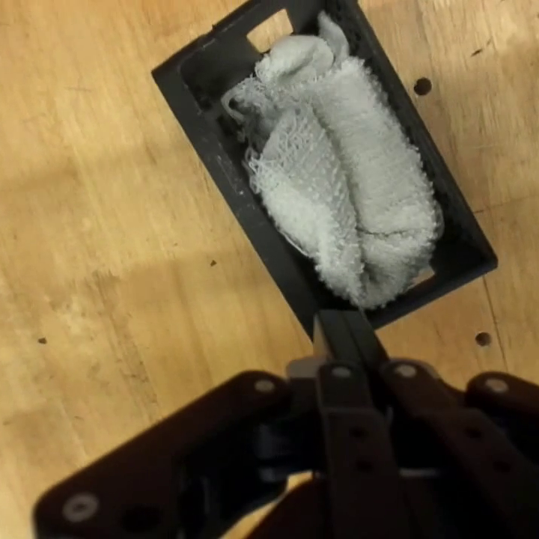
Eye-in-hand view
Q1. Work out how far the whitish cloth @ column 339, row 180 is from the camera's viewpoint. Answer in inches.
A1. 8.7 inches.

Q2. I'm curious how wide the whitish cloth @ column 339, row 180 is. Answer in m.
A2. 0.064 metres.

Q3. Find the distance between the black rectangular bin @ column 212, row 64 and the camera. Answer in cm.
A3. 23.1 centimetres.

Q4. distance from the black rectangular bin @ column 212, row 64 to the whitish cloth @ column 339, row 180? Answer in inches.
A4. 2.9 inches.

